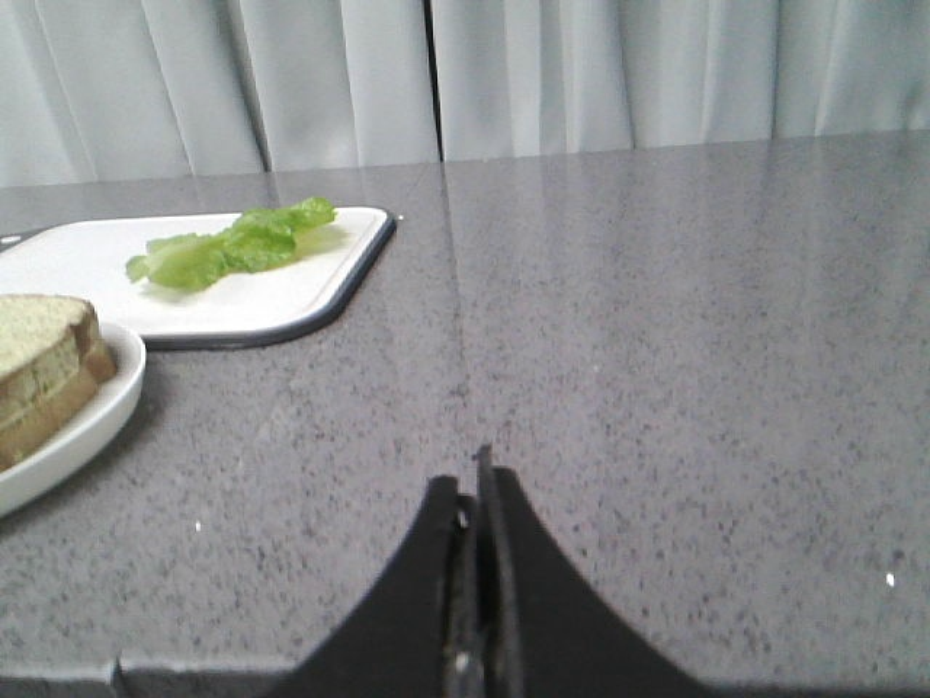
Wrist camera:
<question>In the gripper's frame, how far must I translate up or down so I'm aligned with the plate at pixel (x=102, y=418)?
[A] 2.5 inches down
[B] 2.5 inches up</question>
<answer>A</answer>
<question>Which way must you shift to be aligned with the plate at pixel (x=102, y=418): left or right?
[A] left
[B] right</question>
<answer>A</answer>
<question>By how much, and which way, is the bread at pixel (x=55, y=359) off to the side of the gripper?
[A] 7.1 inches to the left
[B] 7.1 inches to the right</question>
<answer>A</answer>
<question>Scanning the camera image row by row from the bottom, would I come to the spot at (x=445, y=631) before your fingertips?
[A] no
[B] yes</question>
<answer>B</answer>
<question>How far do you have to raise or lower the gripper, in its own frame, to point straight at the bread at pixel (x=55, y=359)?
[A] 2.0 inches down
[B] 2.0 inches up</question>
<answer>A</answer>
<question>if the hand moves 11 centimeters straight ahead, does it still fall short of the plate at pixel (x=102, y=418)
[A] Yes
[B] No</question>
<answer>A</answer>
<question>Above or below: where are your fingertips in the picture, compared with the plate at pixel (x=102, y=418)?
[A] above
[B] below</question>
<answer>B</answer>
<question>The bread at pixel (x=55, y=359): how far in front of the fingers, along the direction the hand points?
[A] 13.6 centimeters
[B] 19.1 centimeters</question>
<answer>B</answer>
